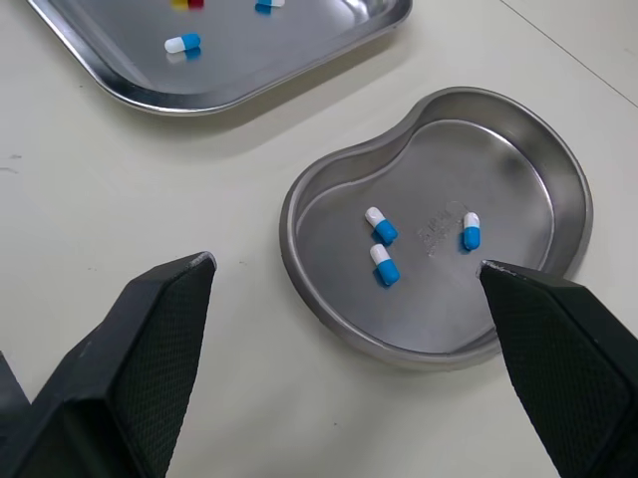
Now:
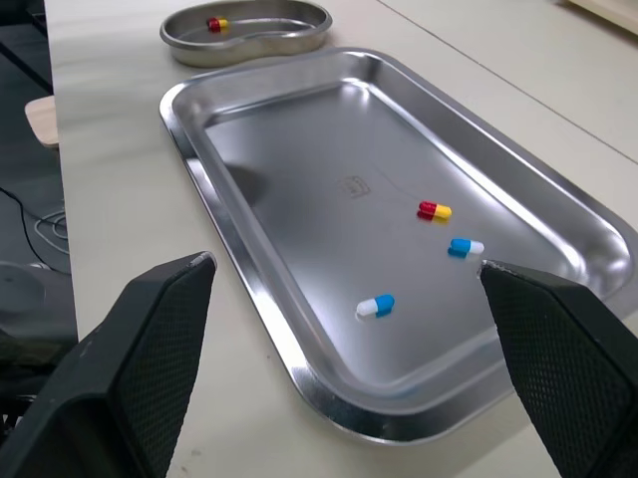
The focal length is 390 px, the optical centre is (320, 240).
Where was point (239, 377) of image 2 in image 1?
[55, 105]
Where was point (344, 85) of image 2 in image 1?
out of view
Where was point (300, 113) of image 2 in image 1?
out of view
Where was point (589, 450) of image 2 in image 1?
on the gripper
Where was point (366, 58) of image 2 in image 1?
out of view
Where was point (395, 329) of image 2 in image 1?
[203, 62]
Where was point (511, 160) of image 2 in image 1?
out of view
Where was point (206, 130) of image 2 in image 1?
out of view
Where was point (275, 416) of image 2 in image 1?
[95, 129]
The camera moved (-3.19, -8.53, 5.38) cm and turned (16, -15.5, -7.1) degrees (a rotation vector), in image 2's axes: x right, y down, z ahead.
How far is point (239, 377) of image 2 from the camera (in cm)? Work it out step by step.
In image 1: (55, 105)
Lens distortion: small
With the camera's turn undone = (55, 105) rotated by (-16, 15.5, 7.1) degrees = (207, 208)
Parallax in y = 208 − 377 = -169 px
Pixels from centre = 208 − 240 = -32 px
Depth = (focal length × move down − pixels from centre × move ahead) ÷ parallax = (390 × (-8.53) − (-32) × 5.38) ÷ (-169) = (-3326.7 − (-172.16)) ÷ (-169) = -3154.54 ÷ (-169) = 18.7 cm
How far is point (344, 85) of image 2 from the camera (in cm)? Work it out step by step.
In image 1: out of view, so can't triangulate
Depth by eye ≈ 35.7 cm
